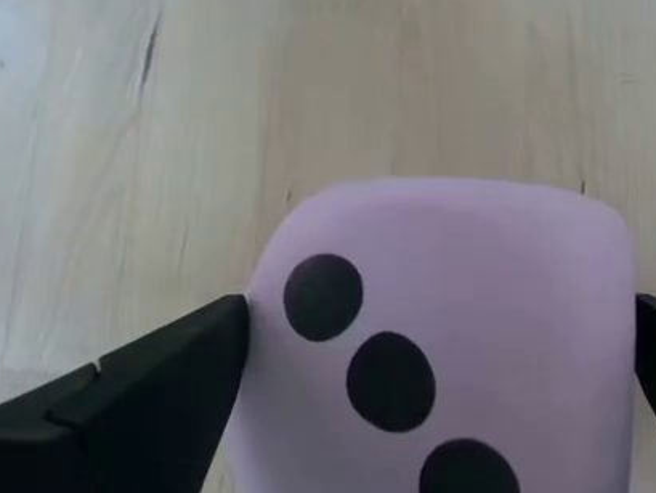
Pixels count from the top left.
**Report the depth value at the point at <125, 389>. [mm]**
~71 millimeters.

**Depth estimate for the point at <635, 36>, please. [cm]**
~16 centimeters.

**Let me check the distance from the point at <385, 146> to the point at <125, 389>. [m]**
~0.13 meters.

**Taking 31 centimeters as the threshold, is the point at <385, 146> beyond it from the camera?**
No.

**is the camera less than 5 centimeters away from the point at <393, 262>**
No.

